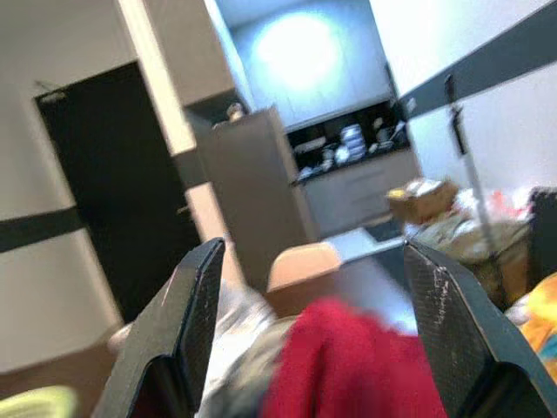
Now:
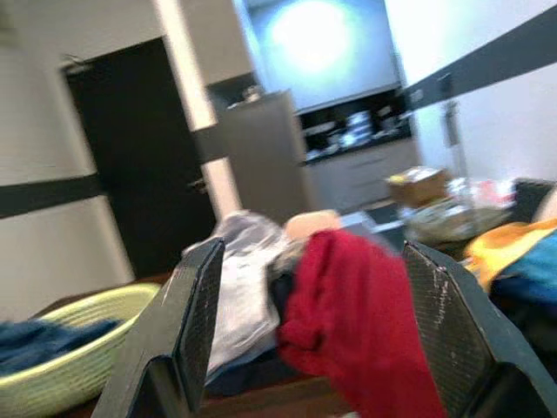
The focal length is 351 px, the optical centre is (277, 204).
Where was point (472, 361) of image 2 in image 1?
on the gripper
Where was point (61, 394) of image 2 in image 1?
out of view
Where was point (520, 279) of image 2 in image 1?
out of view
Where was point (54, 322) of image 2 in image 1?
out of view
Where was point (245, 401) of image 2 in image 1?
out of view
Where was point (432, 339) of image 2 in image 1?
on the gripper
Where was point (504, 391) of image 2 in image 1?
on the gripper
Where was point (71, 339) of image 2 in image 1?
out of view
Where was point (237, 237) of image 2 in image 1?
hidden
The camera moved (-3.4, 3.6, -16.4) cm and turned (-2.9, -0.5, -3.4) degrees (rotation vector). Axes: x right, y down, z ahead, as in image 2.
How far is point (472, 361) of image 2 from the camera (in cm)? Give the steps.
Match in image 1: it moves with the camera, so can't triangulate
Estimated depth ≈ 7.2 cm
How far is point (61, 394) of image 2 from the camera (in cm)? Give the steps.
Match in image 1: out of view, so can't triangulate
Estimated depth ≈ 42.9 cm
